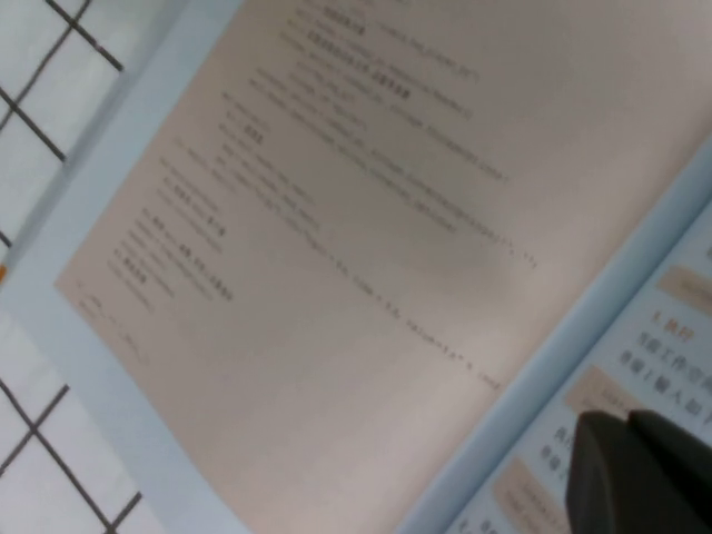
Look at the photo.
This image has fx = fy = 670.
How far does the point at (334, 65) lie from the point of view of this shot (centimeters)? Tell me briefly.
20.1cm.

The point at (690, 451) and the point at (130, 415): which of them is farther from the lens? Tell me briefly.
The point at (130, 415), I'd say.

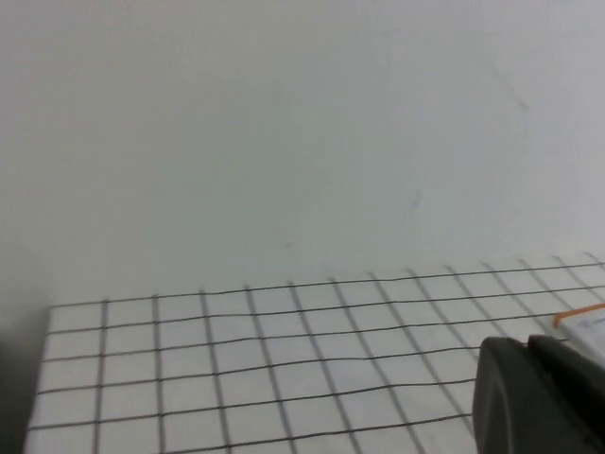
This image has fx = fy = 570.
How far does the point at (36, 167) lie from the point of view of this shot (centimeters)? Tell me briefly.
50.4cm.

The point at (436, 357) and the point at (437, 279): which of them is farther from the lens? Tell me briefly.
The point at (437, 279), I'd say.

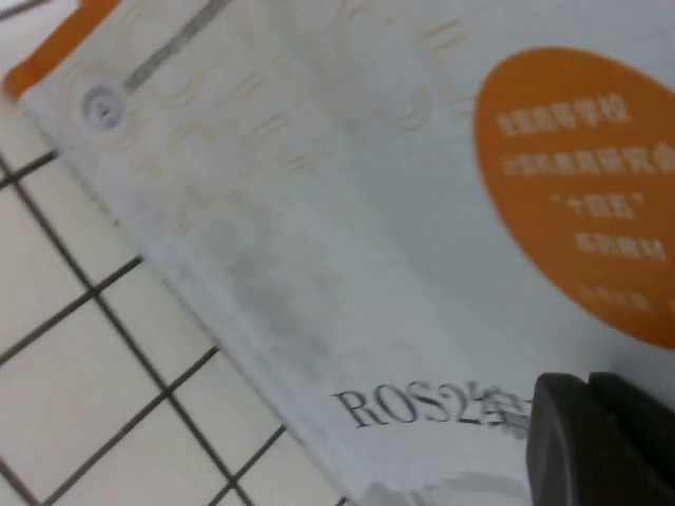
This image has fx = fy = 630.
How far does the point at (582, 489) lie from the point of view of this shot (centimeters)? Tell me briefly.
7.7cm.

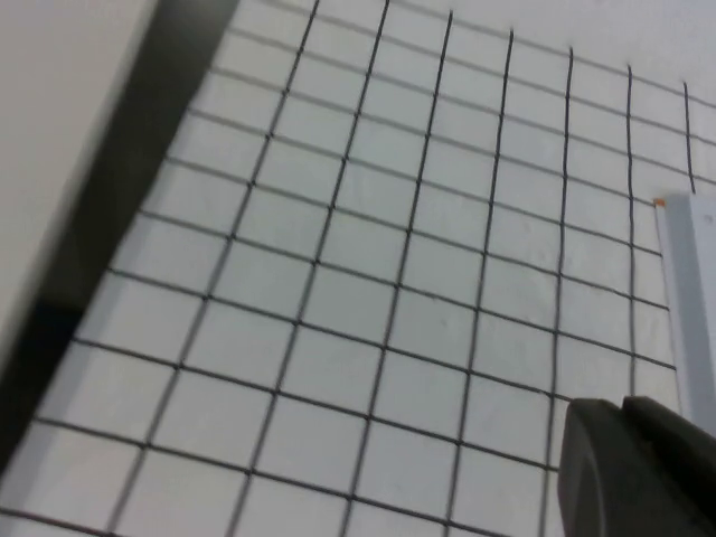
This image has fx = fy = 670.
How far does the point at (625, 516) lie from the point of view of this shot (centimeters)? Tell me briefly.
7.7cm.

